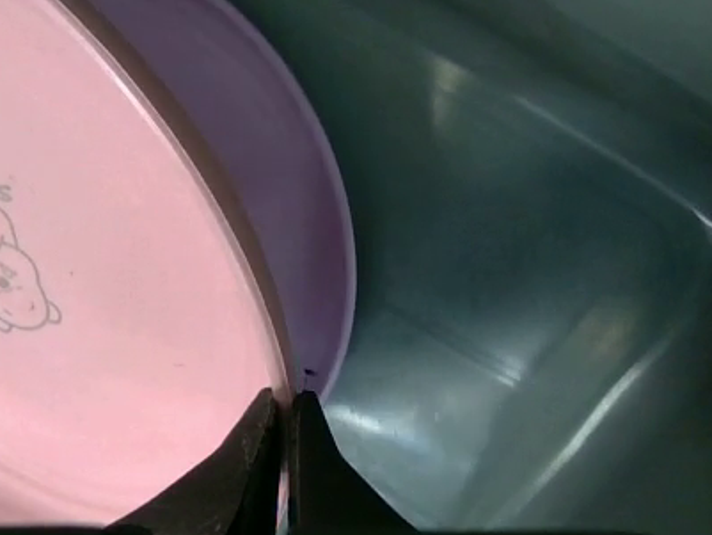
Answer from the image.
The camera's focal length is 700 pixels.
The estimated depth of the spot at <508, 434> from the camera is 246 mm.
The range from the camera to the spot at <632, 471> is 216 mm.
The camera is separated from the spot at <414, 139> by 225 mm.
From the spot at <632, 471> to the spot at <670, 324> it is 47 mm.
